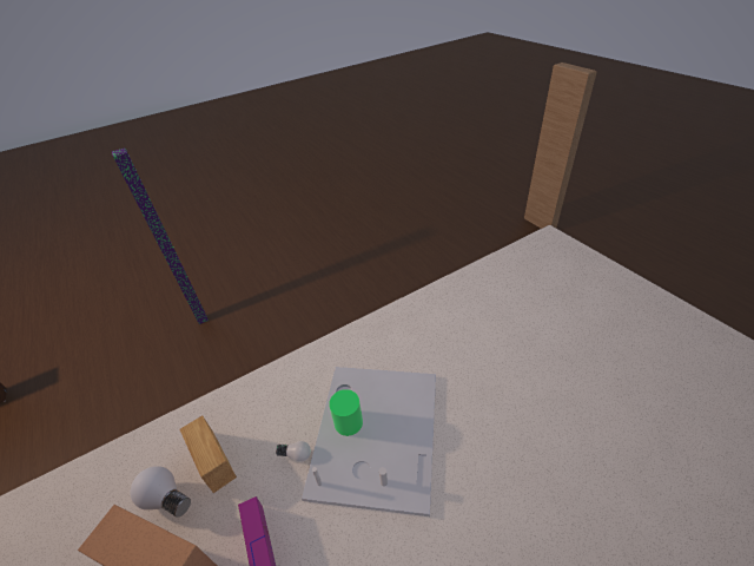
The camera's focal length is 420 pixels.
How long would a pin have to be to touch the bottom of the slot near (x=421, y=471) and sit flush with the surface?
0.3 centimetres
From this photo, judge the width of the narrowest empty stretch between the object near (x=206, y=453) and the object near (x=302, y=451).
6.0 centimetres
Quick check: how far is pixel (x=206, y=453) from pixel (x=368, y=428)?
22.8 centimetres
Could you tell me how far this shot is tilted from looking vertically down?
48 degrees
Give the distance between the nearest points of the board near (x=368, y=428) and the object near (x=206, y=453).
10.3 centimetres
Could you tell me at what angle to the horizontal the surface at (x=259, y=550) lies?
1 degree
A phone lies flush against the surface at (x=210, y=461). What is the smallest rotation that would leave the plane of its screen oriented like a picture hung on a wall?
89 degrees
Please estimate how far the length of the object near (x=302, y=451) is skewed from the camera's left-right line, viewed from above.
6 degrees
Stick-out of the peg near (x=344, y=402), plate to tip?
5.5 centimetres
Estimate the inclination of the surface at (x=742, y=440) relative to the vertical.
90 degrees
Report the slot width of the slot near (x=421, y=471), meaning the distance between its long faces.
1.1 centimetres
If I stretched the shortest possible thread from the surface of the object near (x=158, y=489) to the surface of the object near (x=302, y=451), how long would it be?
12.0 centimetres
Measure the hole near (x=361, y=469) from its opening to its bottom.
0.3 centimetres
